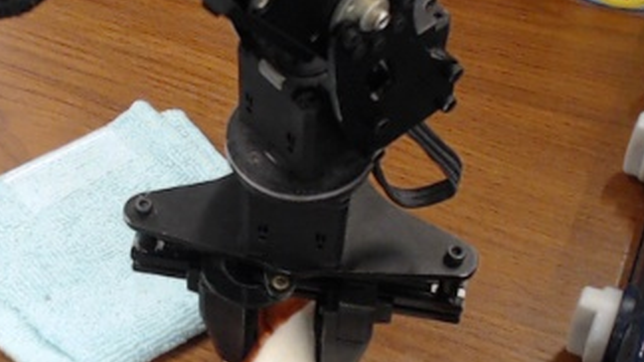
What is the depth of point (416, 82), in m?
0.282
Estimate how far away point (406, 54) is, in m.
0.269
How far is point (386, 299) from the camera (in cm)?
35.9
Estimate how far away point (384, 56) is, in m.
0.263
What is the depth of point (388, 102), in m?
0.279
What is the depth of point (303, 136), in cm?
28.6
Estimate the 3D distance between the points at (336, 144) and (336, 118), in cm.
1.1
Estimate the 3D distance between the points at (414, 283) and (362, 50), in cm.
12.2
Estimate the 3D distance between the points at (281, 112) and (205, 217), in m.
0.071
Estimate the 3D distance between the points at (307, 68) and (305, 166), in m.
0.027
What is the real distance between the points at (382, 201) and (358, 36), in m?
0.112
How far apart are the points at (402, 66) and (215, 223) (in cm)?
9.7
